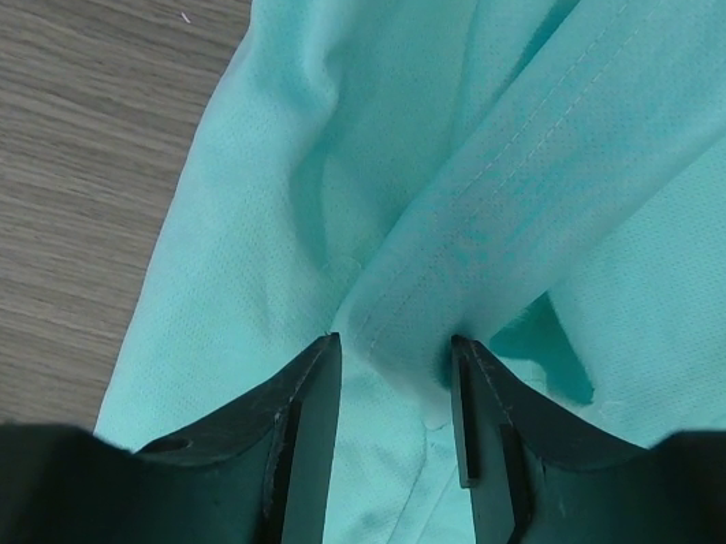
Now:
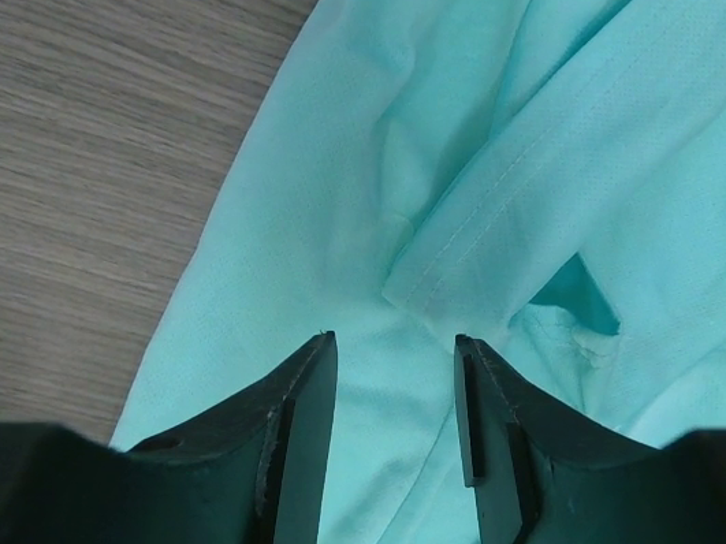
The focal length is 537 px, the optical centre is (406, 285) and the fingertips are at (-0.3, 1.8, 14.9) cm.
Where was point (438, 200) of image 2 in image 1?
[388, 233]
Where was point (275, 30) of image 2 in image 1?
[206, 67]
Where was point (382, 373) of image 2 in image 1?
[346, 425]
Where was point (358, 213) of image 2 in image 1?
[295, 259]
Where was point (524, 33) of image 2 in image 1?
[473, 43]
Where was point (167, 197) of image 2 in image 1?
[115, 246]
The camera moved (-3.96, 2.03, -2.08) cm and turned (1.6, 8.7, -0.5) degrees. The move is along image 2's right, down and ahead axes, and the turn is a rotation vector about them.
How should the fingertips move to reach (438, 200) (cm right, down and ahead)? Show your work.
Match in image 1: (388, 233)
Lens distortion: small
Corrected for the turn = (388, 233) rotated by (-1.6, -8.7, 0.5) degrees = (306, 247)
Disparity in x = 306 - 438 = -132 px
Pixels from centre = 306 - 406 = -100 px
Depth = (focal length * move right - pixels from centre * move ahead) / disparity = (537 * (-3.96) - (-100) * (-2.08)) / (-132) = (-2126.52 - 208) / (-132) = -2334.52 / (-132) = 17.7 cm
Right of the camera = (x - centre x) * depth / focal length = (438 - 406) * 17.7 / 537 = 1.1 cm
Down from the camera = (y - centre y) * depth / focal length = (200 - 285) * 17.7 / 537 = -2.8 cm
From the fingertips = (right, down, depth) - fingertips = (1.1, -2.8, 17.7) - (-0.3, 1.8, 14.9) = (1.4, -4.6, 2.8) cm
Between the fingers? no
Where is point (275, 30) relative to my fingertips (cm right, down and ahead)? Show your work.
Match in image 1: (206, 67)
Lens distortion: small
Corrected for the turn = (206, 67) rotated by (-1.6, -8.7, 0.5) degrees = (112, 67)
Disparity in x = 112 - 275 = -163 px
Pixels from centre = 112 - 406 = -294 px
Depth = (focal length * move right - pixels from centre * move ahead) / disparity = (537 * (-3.96) - (-294) * (-2.08)) / (-163) = (-2126.52 - 611.52) / (-163) = -2738.04 / (-163) = 16.8 cm
Right of the camera = (x - centre x) * depth / focal length = (275 - 406) * 16.8 / 537 = -4.1 cm
Down from the camera = (y - centre y) * depth / focal length = (30 - 285) * 16.8 / 537 = -8.0 cm
From the fingertips = (right, down, depth) - fingertips = (-4.1, -8.0, 16.8) - (-0.3, 1.8, 14.9) = (-3.8, -9.8, 1.9) cm
Between the fingers? no
